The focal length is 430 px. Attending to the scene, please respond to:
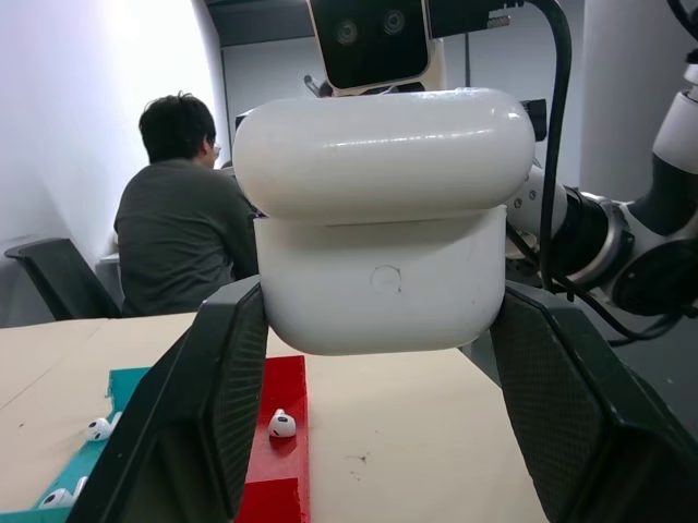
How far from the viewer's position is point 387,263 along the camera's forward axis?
8.5 cm

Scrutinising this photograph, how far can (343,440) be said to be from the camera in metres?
0.292

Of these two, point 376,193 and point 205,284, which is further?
point 205,284

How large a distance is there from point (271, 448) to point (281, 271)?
22.9 centimetres

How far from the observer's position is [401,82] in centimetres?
16.5

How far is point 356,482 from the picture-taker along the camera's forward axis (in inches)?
9.90

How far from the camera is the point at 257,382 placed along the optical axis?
0.086 m

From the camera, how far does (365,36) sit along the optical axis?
0.157 metres

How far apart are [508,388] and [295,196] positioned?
0.191 feet

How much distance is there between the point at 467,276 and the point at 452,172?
0.023 metres

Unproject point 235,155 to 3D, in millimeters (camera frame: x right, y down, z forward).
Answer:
(-19, -19, 77)

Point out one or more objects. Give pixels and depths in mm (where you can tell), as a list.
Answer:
- red tray (286, 470)
- teal tray (123, 384): 329 mm

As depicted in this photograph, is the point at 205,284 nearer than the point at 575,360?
No

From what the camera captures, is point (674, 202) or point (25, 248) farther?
point (25, 248)

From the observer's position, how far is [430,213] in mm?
77

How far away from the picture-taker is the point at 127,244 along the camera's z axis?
113.7 centimetres

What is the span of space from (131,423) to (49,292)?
3.234ft

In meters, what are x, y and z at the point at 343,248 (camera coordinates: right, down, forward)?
(0.000, -0.003, 0.085)
